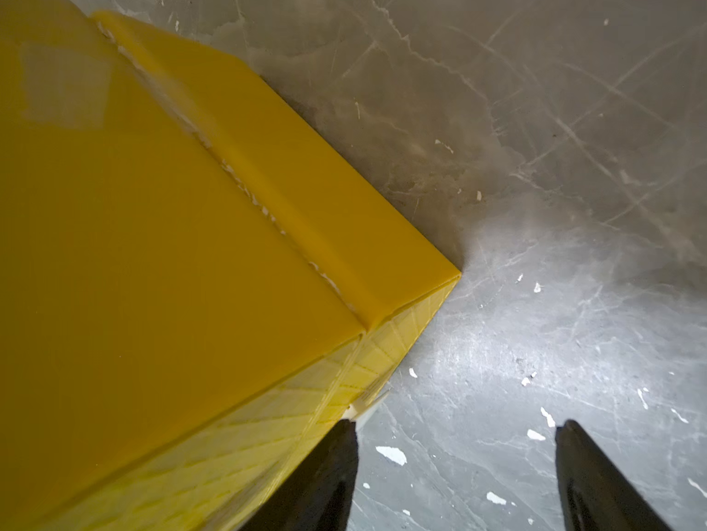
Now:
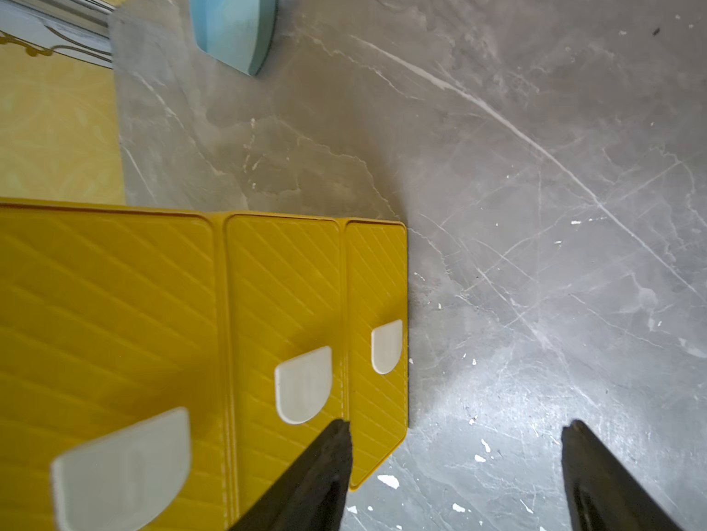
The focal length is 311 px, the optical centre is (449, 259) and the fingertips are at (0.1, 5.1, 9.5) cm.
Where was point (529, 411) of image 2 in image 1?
[634, 369]
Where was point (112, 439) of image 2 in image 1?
out of view
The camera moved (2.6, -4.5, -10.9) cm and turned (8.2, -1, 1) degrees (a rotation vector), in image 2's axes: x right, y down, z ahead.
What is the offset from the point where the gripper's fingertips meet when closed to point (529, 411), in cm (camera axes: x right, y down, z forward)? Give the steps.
In image 1: (634, 369)
Lens distortion: small
Without the rotation = (634, 369) rotated by (-8.2, 1, -1) degrees = (656, 420)
Shift in x = 656 - 529 = 127 px
Pixels from centre = 656 - 449 = 207 px
Depth = (focal length * move right - pixels from centre * move ahead) / shift = (311 * 2.6 - 207 * (-10.9)) / 127 = (808.6 - (-2256.3)) / 127 = 3064.9 / 127 = 24.1 cm
Right of the camera ≈ 6.2 cm
Down from the camera ≈ 11.1 cm
Offset = (right, down, depth) - fingertips = (6.2, 11.1, 24.1) - (0.1, 5.1, 9.5) = (6.1, 6.0, 14.6) cm
Would closing now pinch that exact spot? no
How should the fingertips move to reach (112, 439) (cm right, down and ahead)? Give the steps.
In image 1: out of view, so can't triangulate
Estimated depth ≈ 11.5 cm
Right of the camera ≈ -12.5 cm
Down from the camera ≈ 6.2 cm
Offset = (right, down, depth) - fingertips = (-12.5, 6.2, 11.5) - (0.1, 5.1, 9.5) = (-12.6, 1.1, 2.0) cm
Would closing now pinch that exact spot? no
